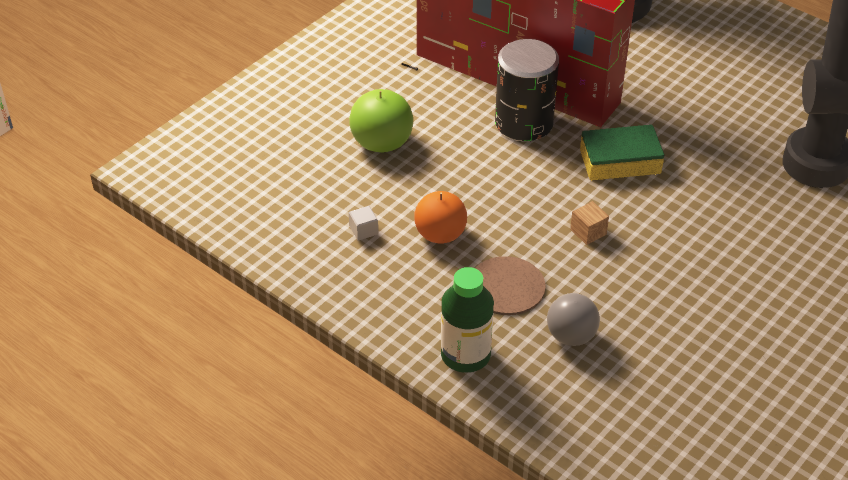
The segment joining the coaster @ (512, 284) and the spot at (254, 195) has a length of 0.3 m.
The z-distance from the camera to the ball @ (573, 319) is 1.4 m.
Comparing the spot at (416, 419) and the coaster @ (512, 284), the more distant object is the spot at (416, 419).
The distance from the camera to the sponge @ (621, 152) is 1.6 m.
Seen from the camera, the spot at (594, 105) lies at a depth of 1.7 m.
Between the cube @ (589, 222) and the spot at (640, 29), the one more in the foreground is the cube @ (589, 222).
